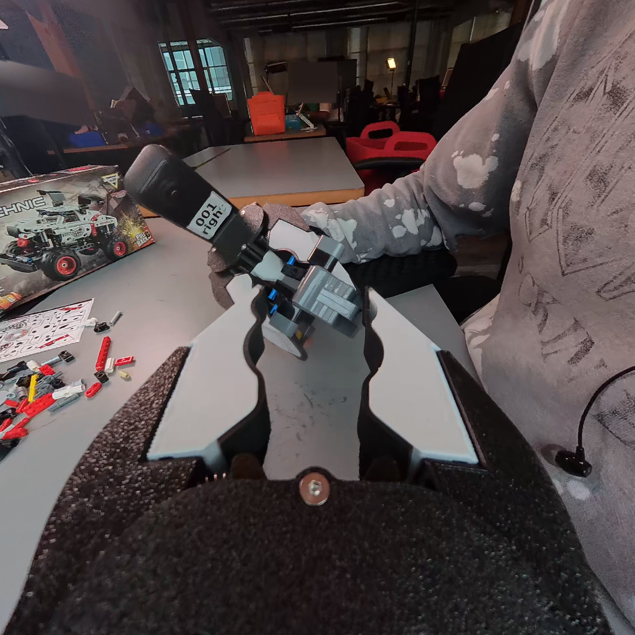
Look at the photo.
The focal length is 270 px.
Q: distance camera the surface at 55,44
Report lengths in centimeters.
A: Roughly 274.4 cm.
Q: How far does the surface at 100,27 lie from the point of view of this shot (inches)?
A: Roughly 122.1 in.
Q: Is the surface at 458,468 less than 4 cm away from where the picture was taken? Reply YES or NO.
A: NO
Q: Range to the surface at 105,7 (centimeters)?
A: 311.9 cm, roughly.
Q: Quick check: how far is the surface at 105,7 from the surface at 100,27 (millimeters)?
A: My estimate is 259 mm.
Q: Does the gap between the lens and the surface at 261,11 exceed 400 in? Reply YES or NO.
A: NO
